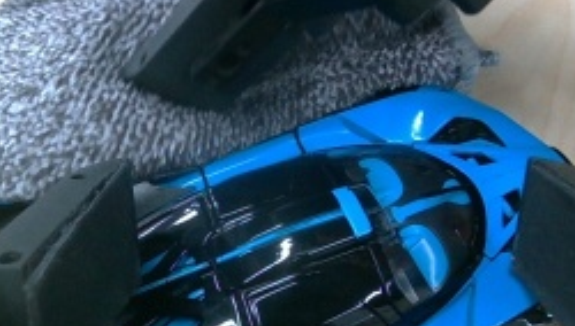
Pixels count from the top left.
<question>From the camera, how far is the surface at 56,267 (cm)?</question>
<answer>6.2 cm</answer>
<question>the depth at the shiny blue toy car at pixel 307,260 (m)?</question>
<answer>0.100 m</answer>
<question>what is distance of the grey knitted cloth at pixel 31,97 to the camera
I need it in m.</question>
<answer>0.117 m</answer>
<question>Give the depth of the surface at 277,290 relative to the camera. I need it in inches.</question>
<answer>3.8 in</answer>
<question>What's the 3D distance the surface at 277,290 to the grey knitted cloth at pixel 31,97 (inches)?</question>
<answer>2.9 in</answer>
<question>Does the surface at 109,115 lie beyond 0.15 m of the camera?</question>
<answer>no</answer>
